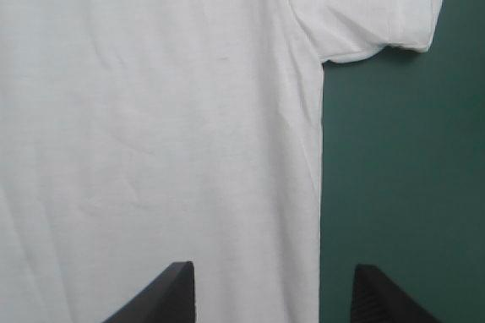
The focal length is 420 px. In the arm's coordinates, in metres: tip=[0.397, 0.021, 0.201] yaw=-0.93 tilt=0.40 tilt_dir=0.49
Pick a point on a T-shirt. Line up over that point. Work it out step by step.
T-shirt: at (152, 126)
Spot straight below the gripper: (258, 246)
Error right in the picture ≈ -0.061 m
Error up in the picture ≈ 0.065 m
Picture right, in the arm's axes = (cos(yaw), sin(yaw)) = (cos(-0.93), sin(-0.93)) = (0.598, -0.802)
Picture up, in the arm's axes = (-sin(yaw), cos(yaw)) = (0.802, 0.598)
Move = error right * picture right + error up * picture up = -0.061 * (0.598, -0.802) + 0.065 * (0.802, 0.598) = (0.016, 0.088) m
Goal = tip + move = (0.397, 0.021) + (0.016, 0.088) = (0.413, 0.109) m
Distance to move = sqrt(0.016^2 + 0.088^2) = 0.089 m
Already lined up (within 0.02 m)? 0.089 >= 0.02, so no
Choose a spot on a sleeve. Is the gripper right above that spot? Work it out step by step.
Sleeve: at (380, 26)
Spot straight below the gripper: (258, 246)
Error right in the picture ≈ 0.066 m
Error up in the picture ≈ 0.125 m
Picture right, in the arm's axes = (cos(yaw), sin(yaw)) = (cos(-0.93), sin(-0.93)) = (0.598, -0.802)
Picture up, in the arm's axes = (-sin(yaw), cos(yaw)) = (0.802, 0.598)
Move = error right * picture right + error up * picture up = 0.066 * (0.598, -0.802) + 0.125 * (0.802, 0.598) = (0.140, 0.022) m
Goal = tip + move = (0.397, 0.021) + (0.140, 0.022) = (0.537, 0.043) m
Distance to move = sqrt(0.140^2 + 0.022^2) = 0.142 m
Lined up (within 0.02 m)? 0.142 >= 0.02, so no
